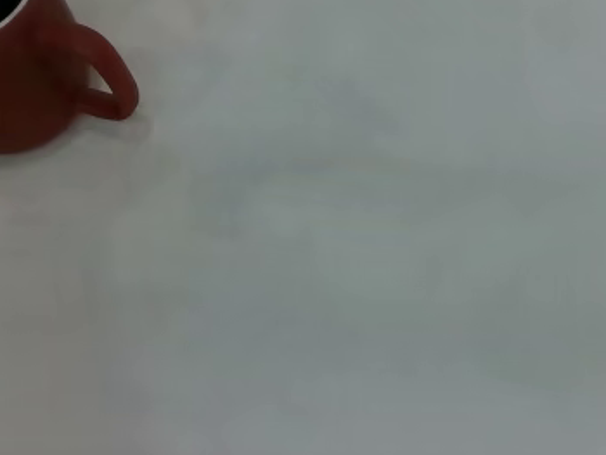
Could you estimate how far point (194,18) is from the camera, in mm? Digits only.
621
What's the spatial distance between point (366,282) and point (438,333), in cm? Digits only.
4.5
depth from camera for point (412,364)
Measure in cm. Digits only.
50.2
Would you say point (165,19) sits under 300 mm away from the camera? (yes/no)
no
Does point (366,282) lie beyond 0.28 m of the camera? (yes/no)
yes
